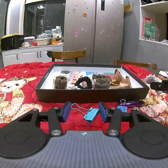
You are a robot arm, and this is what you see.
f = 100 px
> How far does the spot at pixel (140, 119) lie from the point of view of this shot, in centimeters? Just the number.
8.1
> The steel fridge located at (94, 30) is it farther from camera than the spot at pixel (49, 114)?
yes
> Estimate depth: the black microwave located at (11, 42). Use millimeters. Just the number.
1372
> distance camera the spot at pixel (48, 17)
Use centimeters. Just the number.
168.5
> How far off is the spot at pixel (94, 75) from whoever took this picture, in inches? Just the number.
13.5
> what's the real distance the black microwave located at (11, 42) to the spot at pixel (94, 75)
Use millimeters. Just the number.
1936
